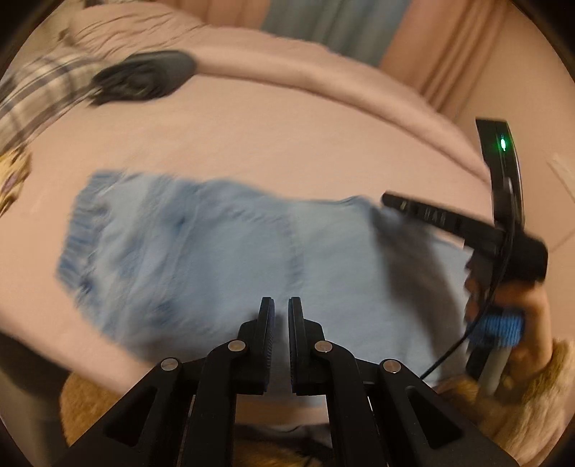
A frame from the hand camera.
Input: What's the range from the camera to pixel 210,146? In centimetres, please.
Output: 25.4 centimetres
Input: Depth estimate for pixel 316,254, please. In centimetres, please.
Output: 19.8 centimetres
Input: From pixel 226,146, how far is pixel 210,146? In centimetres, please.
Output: 2.2 centimetres
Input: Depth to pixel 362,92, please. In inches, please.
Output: 20.8 inches
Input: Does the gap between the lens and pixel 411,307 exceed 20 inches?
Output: no
